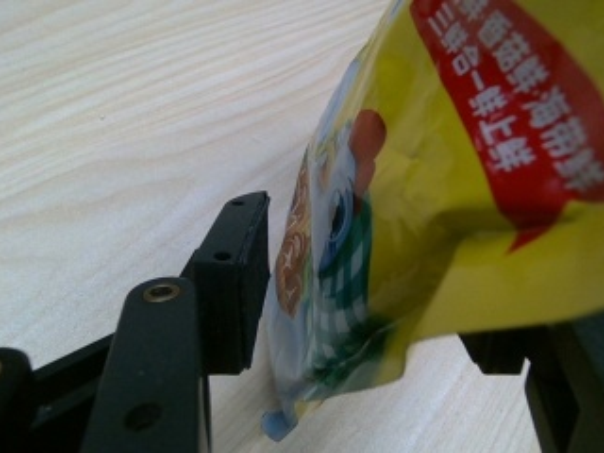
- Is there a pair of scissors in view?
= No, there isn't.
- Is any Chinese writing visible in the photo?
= Yes, there is.
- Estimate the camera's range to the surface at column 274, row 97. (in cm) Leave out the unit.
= 21.7
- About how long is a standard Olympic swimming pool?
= 50 metres
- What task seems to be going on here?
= A gripper seems to be picking up or holding a yellow food packet.
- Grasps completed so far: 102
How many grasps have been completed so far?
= 102 grasps
